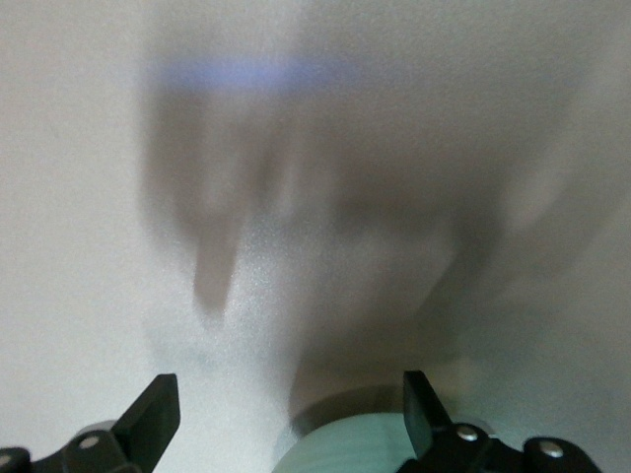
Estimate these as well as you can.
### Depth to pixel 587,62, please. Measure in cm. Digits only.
10.7

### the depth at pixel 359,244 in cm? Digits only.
14.2

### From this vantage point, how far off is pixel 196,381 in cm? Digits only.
18.9

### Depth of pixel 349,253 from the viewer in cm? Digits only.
14.4

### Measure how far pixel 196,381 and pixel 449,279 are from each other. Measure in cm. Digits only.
13.1

